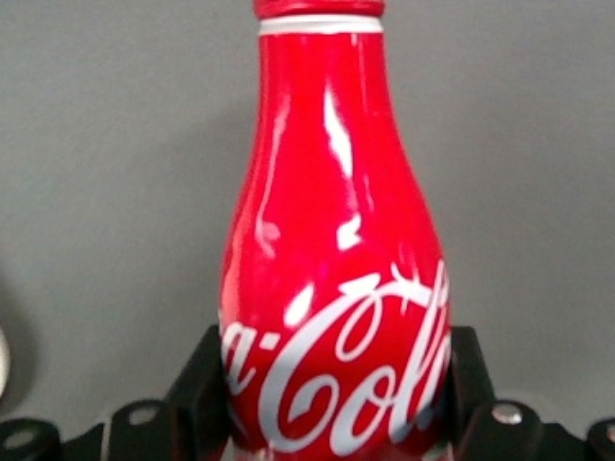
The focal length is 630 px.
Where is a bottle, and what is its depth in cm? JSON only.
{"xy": [335, 287], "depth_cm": 12.1}
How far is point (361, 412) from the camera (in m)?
0.12
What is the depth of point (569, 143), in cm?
29.0
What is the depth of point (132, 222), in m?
0.27
